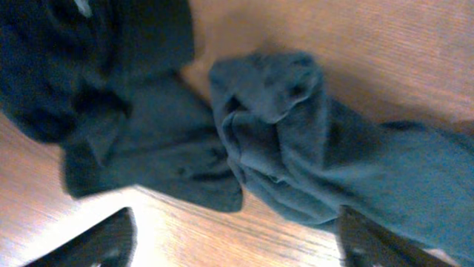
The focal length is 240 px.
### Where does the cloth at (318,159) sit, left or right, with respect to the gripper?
right

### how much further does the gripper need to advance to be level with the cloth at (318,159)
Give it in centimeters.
6.9 centimetres

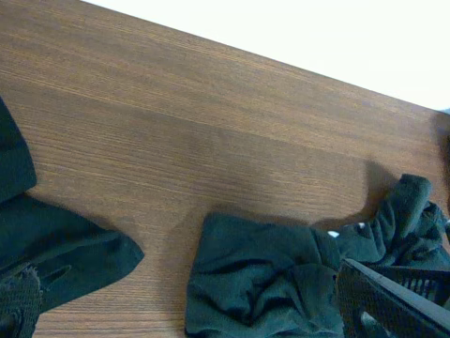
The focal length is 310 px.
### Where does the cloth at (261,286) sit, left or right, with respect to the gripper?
right

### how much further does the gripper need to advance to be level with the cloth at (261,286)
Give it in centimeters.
17.8 centimetres

